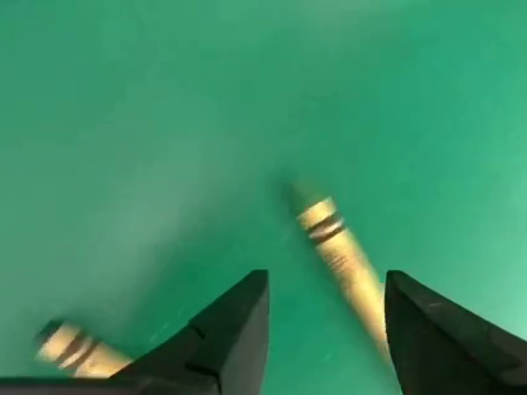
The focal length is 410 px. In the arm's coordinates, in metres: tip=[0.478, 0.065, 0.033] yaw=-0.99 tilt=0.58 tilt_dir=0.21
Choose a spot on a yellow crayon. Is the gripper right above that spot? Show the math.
Yellow crayon: pixel (343, 266)
Where the gripper would land: (307, 294)
Gap right in the image ~ 0.013 m
Gap up in the image ~ 0.008 m
Image right, in the arm's axes = (cos(yaw), sin(yaw)) = (cos(-0.99), sin(-0.99)) = (0.549, -0.836)
Image up, in the arm's axes = (-sin(yaw), cos(yaw)) = (0.836, 0.549)
Move = gap right * image right + gap up * image up = 0.013 * (0.549, -0.836) + 0.008 * (0.836, 0.549) = (0.014, -0.006) m
Target = tip + move = (0.478, 0.065) + (0.014, -0.006) = (0.492, 0.059) m
Distance to move = sqrt(0.014**2 + (-0.006)**2) = 0.015 m
Lined up (within 0.02 m)? 0.015 < 0.02, so yes
